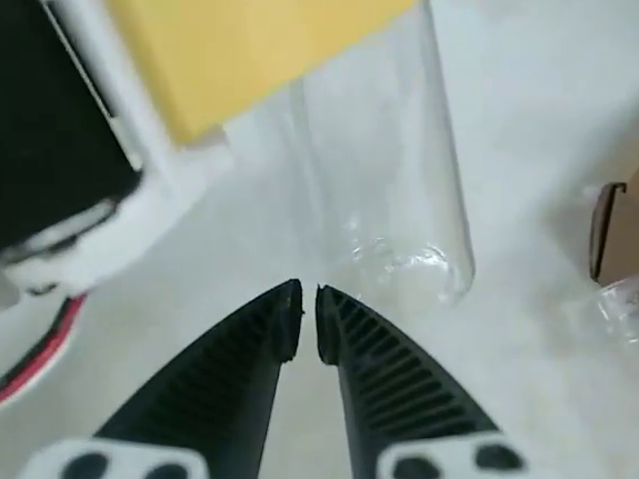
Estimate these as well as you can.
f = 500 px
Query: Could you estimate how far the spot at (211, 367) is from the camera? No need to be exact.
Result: Around 101 mm.
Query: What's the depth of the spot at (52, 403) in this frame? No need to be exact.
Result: Around 225 mm.
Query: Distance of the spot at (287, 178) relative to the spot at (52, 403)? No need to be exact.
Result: Around 162 mm.
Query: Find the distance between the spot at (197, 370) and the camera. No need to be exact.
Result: Around 99 mm.
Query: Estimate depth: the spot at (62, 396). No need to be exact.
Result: Around 226 mm.
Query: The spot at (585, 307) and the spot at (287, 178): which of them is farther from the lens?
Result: The spot at (287, 178).
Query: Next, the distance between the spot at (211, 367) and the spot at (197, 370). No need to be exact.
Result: Around 3 mm.
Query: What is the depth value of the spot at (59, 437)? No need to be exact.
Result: Around 213 mm.
